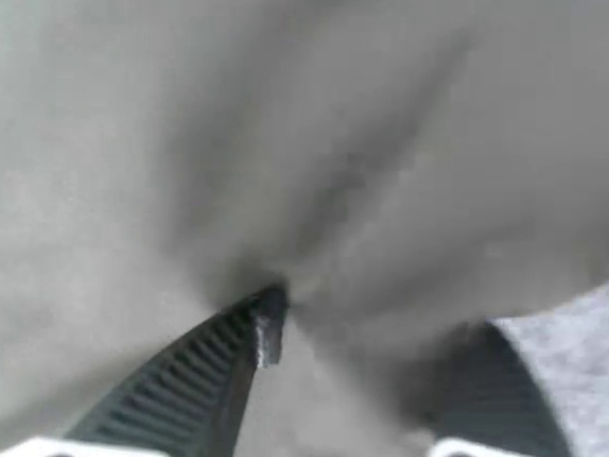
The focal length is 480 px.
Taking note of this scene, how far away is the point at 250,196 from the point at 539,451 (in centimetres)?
7.4

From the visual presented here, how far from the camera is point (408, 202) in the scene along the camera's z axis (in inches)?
4.25

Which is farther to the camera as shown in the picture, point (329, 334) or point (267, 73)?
point (329, 334)

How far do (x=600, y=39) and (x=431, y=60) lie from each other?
32mm

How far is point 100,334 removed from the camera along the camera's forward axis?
13.0 centimetres

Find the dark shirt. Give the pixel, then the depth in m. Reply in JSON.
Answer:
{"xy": [274, 125], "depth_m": 0.105}

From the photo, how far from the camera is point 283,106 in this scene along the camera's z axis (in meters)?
0.103

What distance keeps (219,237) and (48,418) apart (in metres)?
0.074

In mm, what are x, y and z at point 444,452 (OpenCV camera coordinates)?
(22, 35, 76)

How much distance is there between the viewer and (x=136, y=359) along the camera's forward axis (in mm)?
132

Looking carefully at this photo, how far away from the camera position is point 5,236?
122mm

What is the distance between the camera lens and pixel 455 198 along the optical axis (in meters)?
0.106

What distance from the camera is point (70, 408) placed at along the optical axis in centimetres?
13.3

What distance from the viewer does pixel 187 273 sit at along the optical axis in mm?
120

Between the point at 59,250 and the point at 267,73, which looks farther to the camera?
the point at 59,250

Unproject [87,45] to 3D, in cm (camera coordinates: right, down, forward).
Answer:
(-4.6, -3.9, 10.3)

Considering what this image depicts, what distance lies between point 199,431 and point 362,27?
3.21 inches
